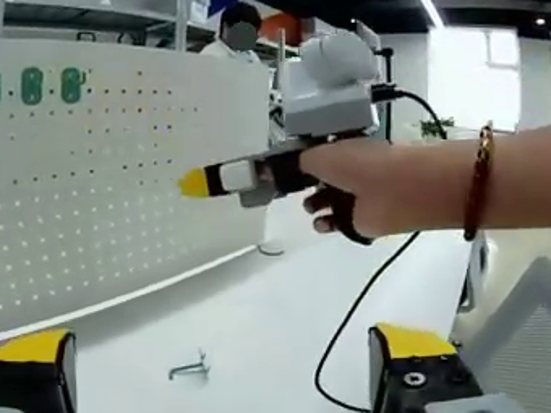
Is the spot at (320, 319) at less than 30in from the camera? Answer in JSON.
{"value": true}

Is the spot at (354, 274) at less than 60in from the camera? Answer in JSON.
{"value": true}

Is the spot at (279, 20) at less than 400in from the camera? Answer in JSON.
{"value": true}

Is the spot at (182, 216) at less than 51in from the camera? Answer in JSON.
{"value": true}

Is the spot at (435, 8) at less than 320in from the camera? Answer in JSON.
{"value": true}

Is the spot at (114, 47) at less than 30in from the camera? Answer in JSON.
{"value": true}

